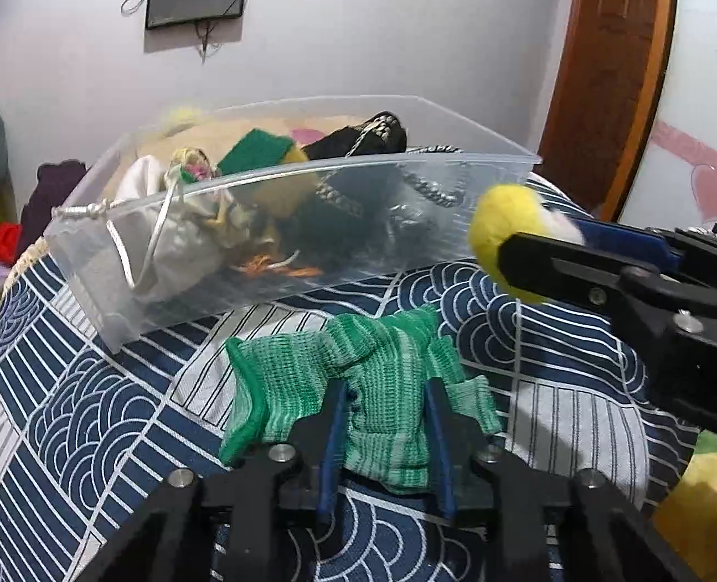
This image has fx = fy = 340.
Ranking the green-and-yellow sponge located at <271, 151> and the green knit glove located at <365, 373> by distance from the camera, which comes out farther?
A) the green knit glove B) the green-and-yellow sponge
B
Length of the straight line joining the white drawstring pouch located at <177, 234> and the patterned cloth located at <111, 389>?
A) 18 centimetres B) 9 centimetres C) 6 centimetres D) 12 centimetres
B
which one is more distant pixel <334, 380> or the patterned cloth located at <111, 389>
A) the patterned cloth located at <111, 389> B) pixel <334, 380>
A
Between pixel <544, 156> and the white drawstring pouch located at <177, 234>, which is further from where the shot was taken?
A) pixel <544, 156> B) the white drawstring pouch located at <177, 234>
A
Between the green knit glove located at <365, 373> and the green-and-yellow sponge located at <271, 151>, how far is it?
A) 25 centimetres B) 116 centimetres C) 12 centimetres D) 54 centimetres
C
